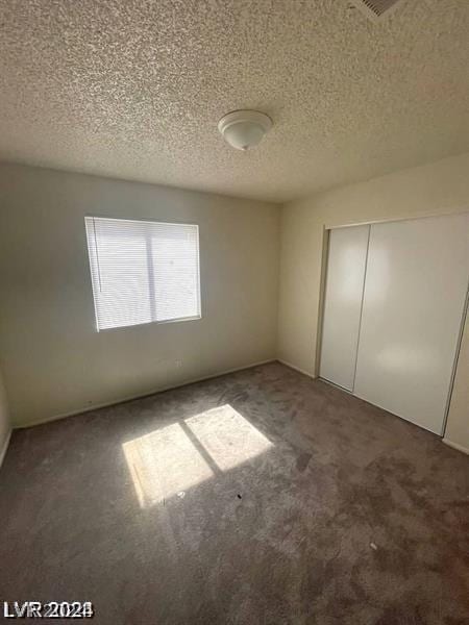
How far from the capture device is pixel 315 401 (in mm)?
2938

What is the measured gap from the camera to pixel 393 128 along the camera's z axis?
1630mm

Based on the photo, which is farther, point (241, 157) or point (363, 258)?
point (363, 258)

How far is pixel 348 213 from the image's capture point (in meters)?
2.85

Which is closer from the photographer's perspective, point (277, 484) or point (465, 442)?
point (277, 484)

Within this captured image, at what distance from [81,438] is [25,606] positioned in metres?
1.25

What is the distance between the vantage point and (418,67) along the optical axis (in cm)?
112

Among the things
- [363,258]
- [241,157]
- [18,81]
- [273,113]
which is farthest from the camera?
[363,258]

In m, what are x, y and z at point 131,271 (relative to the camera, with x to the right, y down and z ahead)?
(-1.11, -0.44, 2.77)

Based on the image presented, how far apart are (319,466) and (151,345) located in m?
2.10

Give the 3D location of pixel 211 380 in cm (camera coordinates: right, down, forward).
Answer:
(-32, 92, 345)

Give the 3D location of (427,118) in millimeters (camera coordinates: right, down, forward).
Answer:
(1145, -1151, 1519)

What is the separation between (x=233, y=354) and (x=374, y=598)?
8.84 ft

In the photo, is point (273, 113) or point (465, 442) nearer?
point (273, 113)

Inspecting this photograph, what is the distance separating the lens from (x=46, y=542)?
1.45 metres

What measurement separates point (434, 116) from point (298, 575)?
2.62 meters

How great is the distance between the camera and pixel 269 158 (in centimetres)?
209

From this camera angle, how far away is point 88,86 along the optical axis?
1.22m

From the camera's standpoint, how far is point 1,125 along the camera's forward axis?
155cm

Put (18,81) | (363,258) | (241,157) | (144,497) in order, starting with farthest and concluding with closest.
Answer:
(363,258), (241,157), (144,497), (18,81)

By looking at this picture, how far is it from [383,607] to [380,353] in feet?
6.68

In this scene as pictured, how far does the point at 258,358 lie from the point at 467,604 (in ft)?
9.76

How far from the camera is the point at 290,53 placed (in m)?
1.05
